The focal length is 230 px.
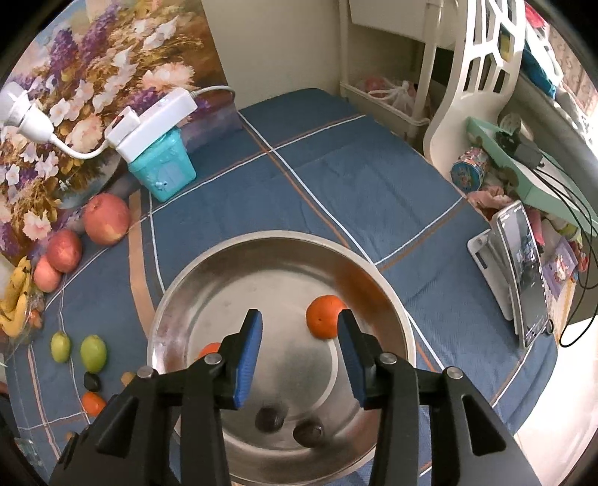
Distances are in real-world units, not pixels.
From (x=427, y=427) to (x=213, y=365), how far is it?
0.210 meters

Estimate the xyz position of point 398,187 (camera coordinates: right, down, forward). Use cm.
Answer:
(12.8, -8.8, 26.4)

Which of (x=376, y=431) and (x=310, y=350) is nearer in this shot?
(x=376, y=431)

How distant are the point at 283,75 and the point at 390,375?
20.07 inches

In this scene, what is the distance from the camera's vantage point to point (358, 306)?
0.201m

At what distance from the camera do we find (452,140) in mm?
280

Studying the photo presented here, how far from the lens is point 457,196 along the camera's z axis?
253mm

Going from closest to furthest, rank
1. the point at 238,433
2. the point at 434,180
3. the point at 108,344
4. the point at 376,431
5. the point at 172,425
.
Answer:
the point at 172,425 < the point at 376,431 < the point at 238,433 < the point at 108,344 < the point at 434,180

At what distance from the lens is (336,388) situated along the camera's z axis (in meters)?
0.178

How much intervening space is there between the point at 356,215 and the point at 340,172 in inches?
2.78

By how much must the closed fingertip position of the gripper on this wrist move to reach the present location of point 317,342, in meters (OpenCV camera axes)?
(0.017, 0.040, 0.069)

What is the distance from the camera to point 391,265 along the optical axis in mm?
222

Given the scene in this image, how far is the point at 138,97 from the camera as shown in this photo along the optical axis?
0.690 feet

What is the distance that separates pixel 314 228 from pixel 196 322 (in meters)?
0.159

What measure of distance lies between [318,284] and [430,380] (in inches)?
6.09

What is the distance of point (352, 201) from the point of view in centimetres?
25.9

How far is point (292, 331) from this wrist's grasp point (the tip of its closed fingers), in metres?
0.082

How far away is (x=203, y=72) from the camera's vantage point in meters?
0.240

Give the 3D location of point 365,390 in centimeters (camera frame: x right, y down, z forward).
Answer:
(2.2, 4.4, 6.5)

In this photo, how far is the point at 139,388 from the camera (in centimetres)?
5.4

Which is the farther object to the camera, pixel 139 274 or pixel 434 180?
pixel 434 180

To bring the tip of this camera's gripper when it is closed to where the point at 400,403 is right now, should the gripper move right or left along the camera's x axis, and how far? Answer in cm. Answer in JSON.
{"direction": "right", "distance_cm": 2.9}

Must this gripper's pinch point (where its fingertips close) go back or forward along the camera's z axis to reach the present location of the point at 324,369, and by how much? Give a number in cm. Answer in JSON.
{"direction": "forward", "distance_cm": 5.7}

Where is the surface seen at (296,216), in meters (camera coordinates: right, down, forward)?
(-0.001, -0.046, 0.255)

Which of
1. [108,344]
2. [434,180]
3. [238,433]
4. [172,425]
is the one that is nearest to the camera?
[172,425]

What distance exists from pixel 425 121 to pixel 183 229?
43.0 cm
